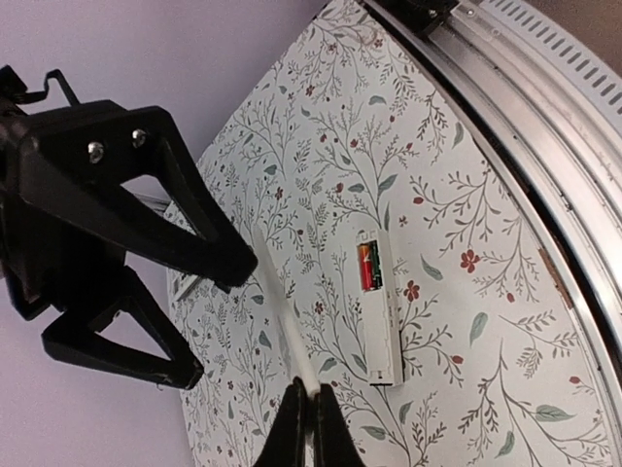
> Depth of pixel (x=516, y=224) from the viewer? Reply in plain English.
Seen from the camera, pixel (x=516, y=224) lies at a depth of 23.6 cm.
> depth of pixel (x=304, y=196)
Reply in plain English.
Measured from the camera, pixel (x=304, y=196) is 43.4 cm away.
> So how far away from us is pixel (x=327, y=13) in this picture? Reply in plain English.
From where the picture was taken, pixel (x=327, y=13) is about 48.0 cm away.
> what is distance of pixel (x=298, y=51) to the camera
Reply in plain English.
In this image, the depth of pixel (x=298, y=51) is roughly 51.6 cm.
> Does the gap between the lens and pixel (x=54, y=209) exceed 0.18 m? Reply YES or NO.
NO
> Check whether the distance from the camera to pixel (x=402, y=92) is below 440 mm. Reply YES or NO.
YES
